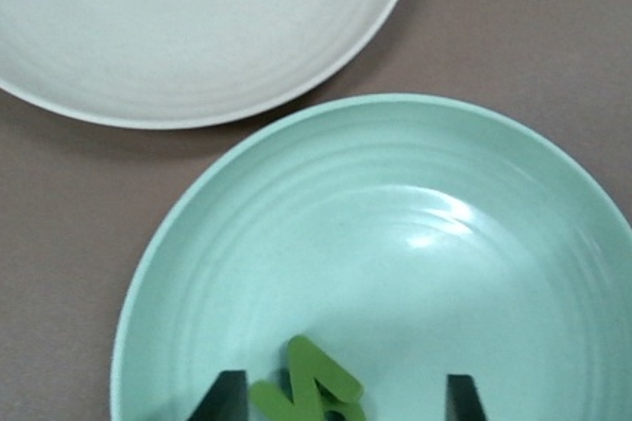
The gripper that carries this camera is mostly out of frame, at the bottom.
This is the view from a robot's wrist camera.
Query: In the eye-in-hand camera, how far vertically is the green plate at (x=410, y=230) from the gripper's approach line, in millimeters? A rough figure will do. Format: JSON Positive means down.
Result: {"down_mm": -47}
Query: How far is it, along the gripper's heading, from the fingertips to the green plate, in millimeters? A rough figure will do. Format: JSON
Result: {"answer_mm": 63}
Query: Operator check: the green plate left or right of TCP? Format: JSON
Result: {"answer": "right"}
